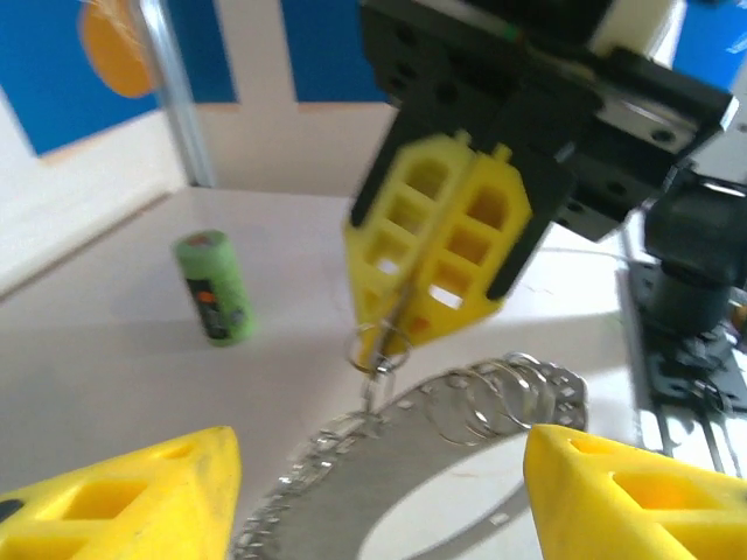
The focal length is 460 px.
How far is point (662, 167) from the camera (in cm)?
13.3
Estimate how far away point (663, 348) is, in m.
0.398
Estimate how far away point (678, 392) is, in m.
0.360
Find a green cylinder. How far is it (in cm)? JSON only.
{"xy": [206, 257], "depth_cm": 40.4}
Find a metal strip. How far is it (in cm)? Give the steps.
Position in the image: (152, 16)
Edge pixels: (159, 97), (189, 88)
Apparent size = √((189 - 159)² + (97 - 88)²) = 31 px
Actual size ≈ 5.4 cm
Distance from the camera = focal length · actual size / apparent size = 460 · 5.4 / 31 = 80.1 cm
